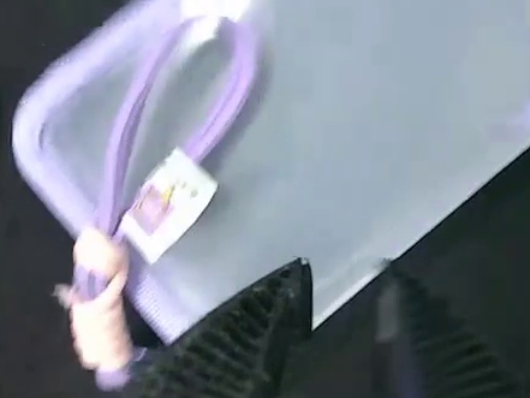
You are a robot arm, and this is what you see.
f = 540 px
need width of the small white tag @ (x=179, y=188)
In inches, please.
It's about 0.9 in across.
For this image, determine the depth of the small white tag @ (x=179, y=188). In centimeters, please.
The camera is 19.1 cm from the small white tag @ (x=179, y=188).
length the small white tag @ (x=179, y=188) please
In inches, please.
Best guess, 1.5 in.
